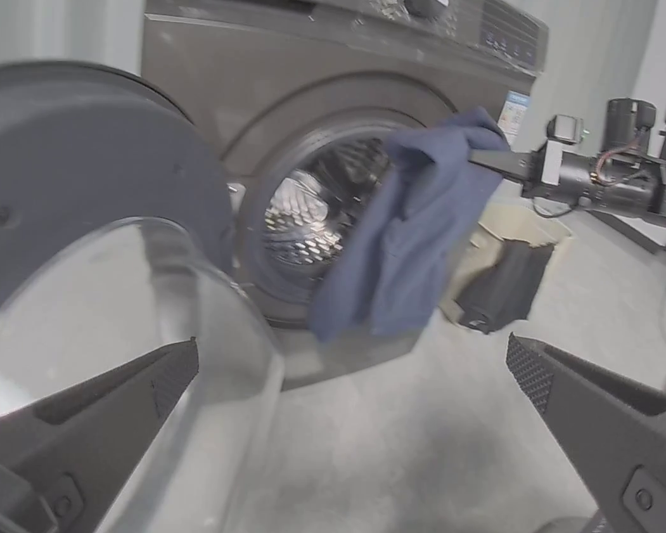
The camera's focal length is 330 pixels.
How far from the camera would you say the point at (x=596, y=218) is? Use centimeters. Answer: That's 209.9 centimeters.
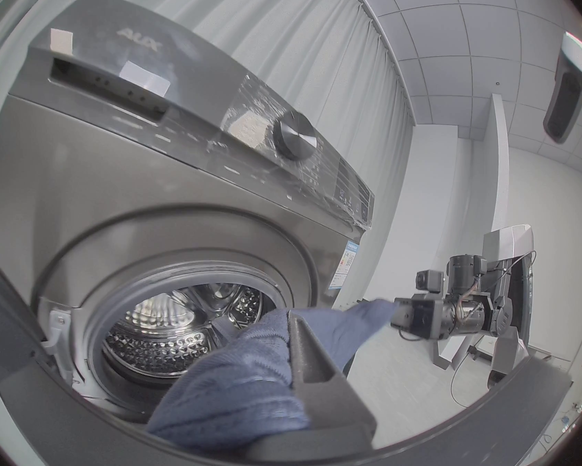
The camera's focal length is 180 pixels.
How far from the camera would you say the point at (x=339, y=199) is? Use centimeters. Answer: That's 28.1 centimeters.
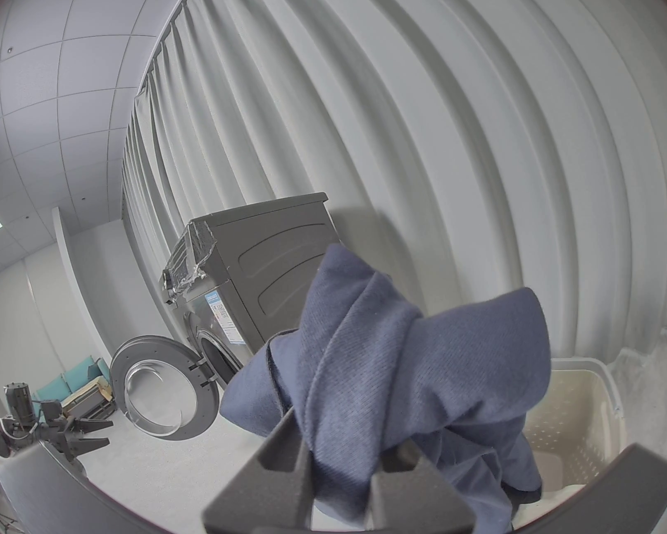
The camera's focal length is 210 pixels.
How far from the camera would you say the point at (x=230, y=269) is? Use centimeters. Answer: That's 35.7 centimeters.
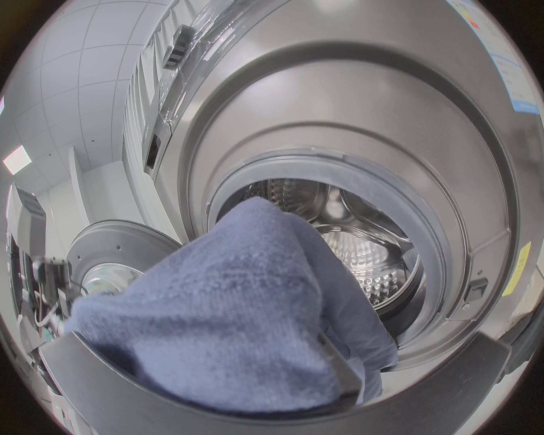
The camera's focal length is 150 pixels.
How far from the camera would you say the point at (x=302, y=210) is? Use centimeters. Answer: That's 44.7 centimeters.
